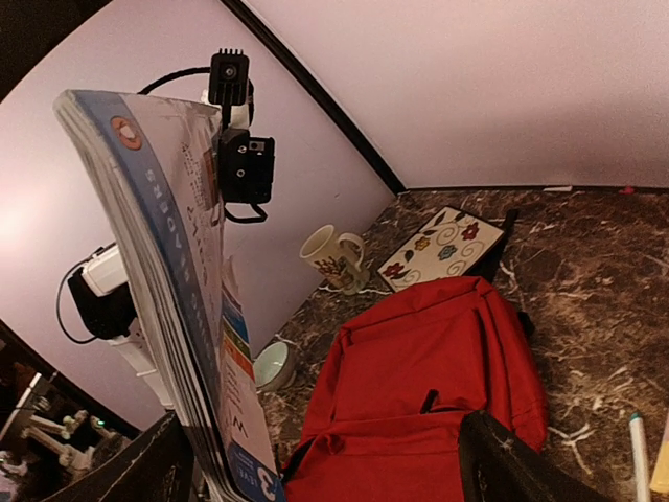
What depth does the camera see the spot at (318, 67) at? -> Looks like 82.9 centimetres.
Distance of the spot at (534, 270) from the lens? -> It's about 46.4 centimetres away.
Given 100 centimetres, is the spot at (416, 312) nearer the camera than that? -> Yes.
depth of the spot at (548, 180) -> The camera is 57.0 centimetres from the spot at (548, 180).
I need the actual distance from the spot at (566, 258) to the spot at (548, 180), not the on-screen one. -> 21.4 centimetres
Need depth of the spot at (14, 243) from the camera. -> About 63.4 centimetres.
